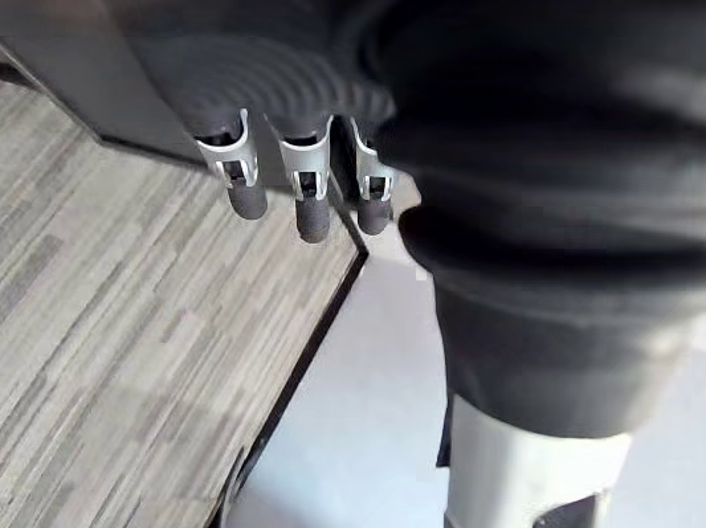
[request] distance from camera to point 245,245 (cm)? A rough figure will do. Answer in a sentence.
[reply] Point 245,245 lies at roughly 105 cm from the camera.
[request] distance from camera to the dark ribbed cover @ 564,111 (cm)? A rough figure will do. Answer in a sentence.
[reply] The dark ribbed cover @ 564,111 lies at roughly 7 cm from the camera.
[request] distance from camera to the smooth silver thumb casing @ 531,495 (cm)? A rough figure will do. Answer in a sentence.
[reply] The smooth silver thumb casing @ 531,495 lies at roughly 12 cm from the camera.
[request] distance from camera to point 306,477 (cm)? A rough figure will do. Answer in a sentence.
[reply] Point 306,477 lies at roughly 120 cm from the camera.
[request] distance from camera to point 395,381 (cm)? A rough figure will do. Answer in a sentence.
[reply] Point 395,381 lies at roughly 126 cm from the camera.
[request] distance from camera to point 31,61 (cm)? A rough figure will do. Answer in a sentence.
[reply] Point 31,61 lies at roughly 37 cm from the camera.
